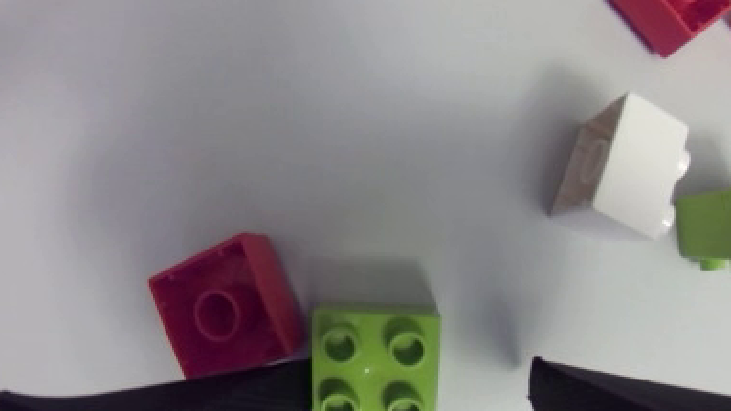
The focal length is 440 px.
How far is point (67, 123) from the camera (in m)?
0.116
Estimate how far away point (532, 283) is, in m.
0.123
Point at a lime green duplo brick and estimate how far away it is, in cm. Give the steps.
Location: (376, 343)
Edge pixels: (313, 366), (438, 372)
Size in pixels = √((438 - 313)² + (372 - 366)²) = 125 px
Real size ≈ 3.0 cm
Distance = focal length · real size / size in pixels = 440 · 3.0 / 125 = 10.6 cm
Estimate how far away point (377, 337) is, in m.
0.102
